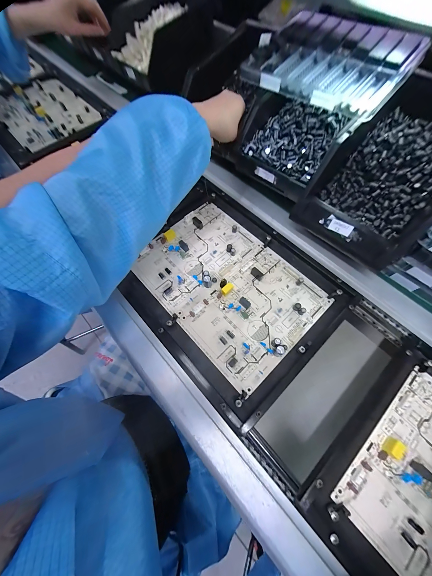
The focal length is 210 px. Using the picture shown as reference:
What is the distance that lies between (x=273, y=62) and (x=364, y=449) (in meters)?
0.557

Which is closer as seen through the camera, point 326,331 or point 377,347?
point 326,331

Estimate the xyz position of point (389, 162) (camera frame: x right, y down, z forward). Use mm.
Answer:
(268, -194, 323)

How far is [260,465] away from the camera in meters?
0.245

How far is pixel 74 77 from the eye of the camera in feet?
1.972

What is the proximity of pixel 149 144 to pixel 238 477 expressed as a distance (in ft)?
1.280

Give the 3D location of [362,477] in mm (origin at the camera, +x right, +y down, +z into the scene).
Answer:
(166, 216, 236)

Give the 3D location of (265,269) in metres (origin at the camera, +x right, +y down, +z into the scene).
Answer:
(0.083, -0.031, 0.348)

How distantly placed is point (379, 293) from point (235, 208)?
0.918ft

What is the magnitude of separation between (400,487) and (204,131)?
47.2 centimetres

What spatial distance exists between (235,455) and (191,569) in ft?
0.805

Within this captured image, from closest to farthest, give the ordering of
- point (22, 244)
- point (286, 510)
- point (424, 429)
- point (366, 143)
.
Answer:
point (22, 244) → point (286, 510) → point (424, 429) → point (366, 143)

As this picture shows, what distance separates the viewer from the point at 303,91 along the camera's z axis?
311mm

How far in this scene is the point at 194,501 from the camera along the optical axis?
1.135ft

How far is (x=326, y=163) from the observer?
11.21 inches

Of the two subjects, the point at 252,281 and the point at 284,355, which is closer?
the point at 284,355

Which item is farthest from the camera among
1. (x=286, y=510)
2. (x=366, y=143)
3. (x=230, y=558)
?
(x=230, y=558)

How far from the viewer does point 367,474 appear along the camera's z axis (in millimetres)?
237

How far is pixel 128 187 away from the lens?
0.230 meters

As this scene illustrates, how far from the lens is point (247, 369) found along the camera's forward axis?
285 millimetres

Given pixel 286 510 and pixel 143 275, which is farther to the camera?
pixel 143 275

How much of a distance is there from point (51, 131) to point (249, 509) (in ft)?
2.569

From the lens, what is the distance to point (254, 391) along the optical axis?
0.902 ft
